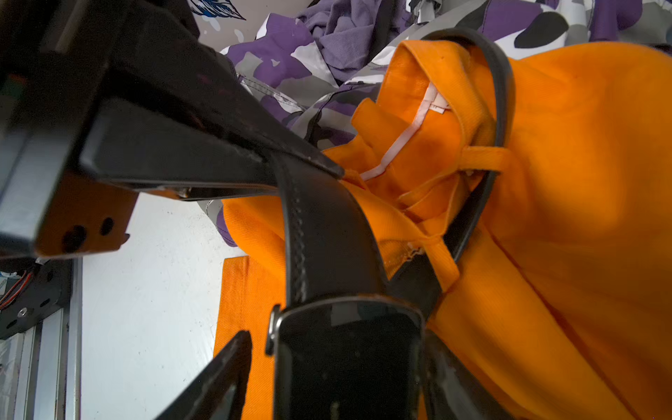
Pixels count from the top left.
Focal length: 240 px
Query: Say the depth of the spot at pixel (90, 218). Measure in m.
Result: About 0.073 m
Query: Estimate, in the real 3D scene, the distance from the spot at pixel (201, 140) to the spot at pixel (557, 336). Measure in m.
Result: About 0.166 m
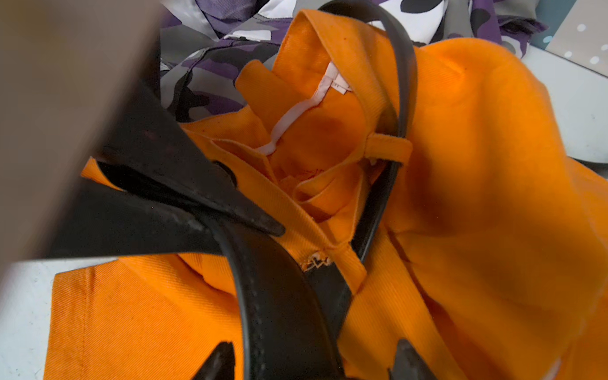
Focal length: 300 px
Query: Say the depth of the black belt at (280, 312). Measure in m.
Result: About 0.083 m
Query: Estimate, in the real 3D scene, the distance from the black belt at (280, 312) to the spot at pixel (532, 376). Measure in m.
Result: About 0.102 m
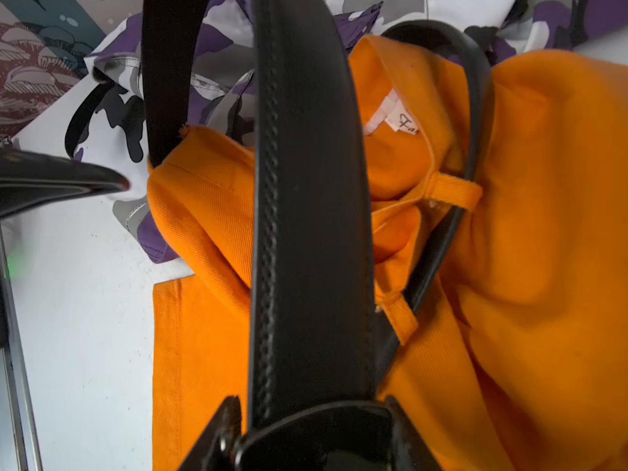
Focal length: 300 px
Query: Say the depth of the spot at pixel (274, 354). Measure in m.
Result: About 0.069 m
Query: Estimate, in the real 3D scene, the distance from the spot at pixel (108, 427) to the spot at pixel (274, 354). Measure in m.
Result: About 0.291 m
